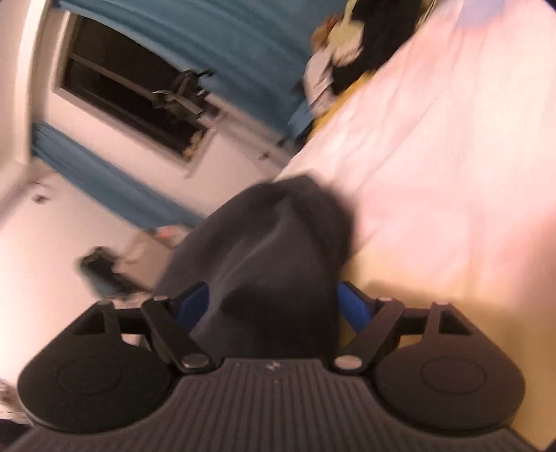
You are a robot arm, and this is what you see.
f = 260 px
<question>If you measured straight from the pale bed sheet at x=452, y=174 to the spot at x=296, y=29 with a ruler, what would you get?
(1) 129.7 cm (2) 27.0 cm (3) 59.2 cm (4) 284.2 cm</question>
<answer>(1)</answer>
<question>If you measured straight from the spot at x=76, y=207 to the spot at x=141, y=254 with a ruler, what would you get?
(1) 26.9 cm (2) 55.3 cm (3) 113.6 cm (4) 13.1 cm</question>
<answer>(3)</answer>
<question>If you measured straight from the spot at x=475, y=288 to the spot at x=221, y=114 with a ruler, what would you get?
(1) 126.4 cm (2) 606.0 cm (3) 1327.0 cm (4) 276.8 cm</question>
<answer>(1)</answer>
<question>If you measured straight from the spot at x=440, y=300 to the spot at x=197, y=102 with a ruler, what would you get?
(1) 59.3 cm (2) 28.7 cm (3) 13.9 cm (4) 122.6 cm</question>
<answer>(4)</answer>
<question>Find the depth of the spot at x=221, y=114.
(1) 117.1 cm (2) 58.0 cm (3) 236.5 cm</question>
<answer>(1)</answer>
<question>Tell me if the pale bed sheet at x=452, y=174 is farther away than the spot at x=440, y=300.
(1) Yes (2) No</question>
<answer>(1)</answer>
